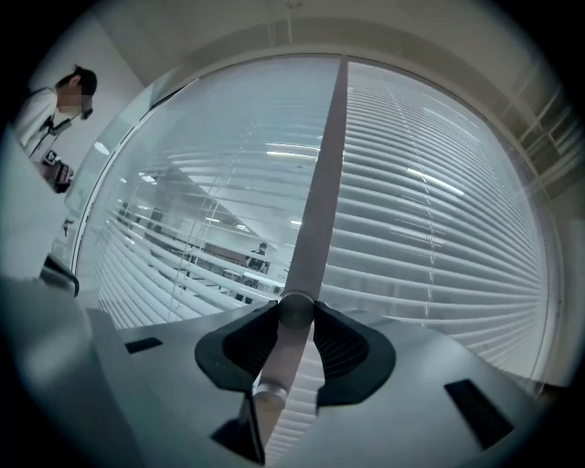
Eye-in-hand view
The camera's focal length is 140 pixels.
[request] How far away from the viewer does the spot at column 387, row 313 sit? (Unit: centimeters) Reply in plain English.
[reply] Roughly 11.2 centimetres from the viewpoint.
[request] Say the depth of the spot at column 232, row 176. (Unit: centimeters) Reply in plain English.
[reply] The spot at column 232, row 176 sits about 20.2 centimetres away.
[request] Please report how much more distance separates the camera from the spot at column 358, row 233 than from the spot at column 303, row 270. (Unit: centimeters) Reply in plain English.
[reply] I'd say 2.1 centimetres.
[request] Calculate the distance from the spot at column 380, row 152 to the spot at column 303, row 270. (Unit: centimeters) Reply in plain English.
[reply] 20.1 centimetres or so.
